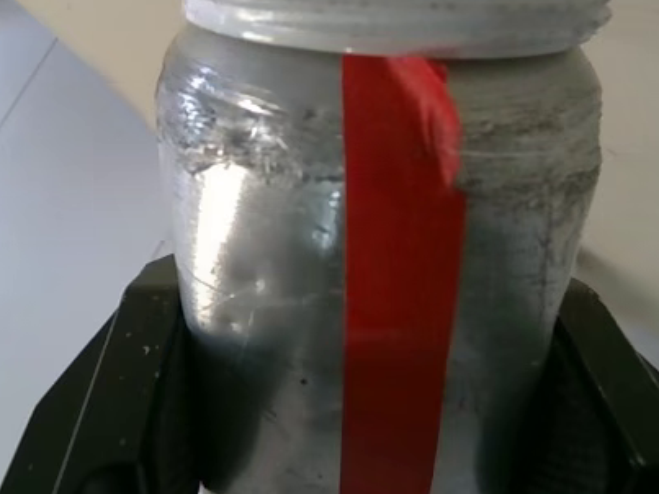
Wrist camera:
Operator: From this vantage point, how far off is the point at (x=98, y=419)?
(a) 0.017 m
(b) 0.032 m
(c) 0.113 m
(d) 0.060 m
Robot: (d) 0.060 m
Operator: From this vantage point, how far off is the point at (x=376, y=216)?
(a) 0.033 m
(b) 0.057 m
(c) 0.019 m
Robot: (b) 0.057 m
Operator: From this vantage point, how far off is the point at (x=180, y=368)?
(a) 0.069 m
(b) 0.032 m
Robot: (a) 0.069 m
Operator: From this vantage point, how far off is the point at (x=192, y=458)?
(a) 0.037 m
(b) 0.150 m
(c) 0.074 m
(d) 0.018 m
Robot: (c) 0.074 m
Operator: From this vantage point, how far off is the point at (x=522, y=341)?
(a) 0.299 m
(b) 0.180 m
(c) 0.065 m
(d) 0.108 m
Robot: (c) 0.065 m
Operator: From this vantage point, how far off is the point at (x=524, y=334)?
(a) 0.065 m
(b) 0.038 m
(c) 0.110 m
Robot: (a) 0.065 m
